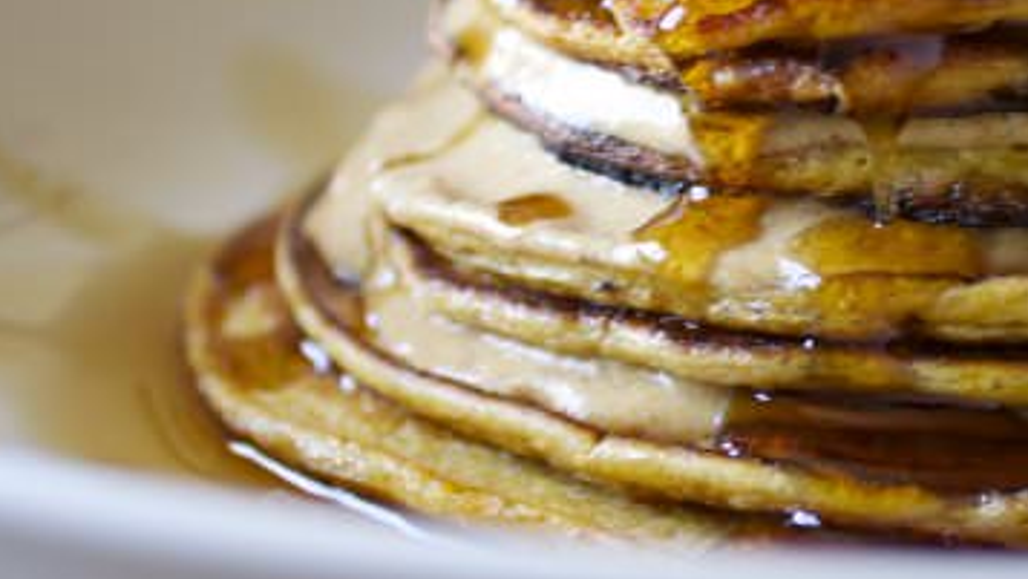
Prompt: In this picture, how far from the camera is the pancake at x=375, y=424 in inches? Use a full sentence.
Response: The pancake at x=375, y=424 appears at a camera distance of 11.5 in.

